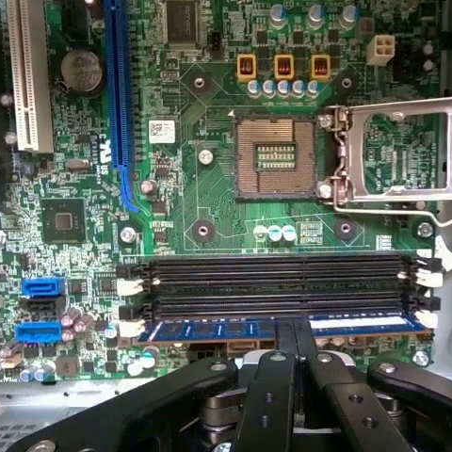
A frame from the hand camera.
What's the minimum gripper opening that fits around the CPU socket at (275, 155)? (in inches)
1.6

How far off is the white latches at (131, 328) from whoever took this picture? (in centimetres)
18.1

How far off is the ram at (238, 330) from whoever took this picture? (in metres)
0.181

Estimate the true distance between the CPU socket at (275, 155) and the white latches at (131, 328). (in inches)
4.4

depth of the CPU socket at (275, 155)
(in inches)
7.6

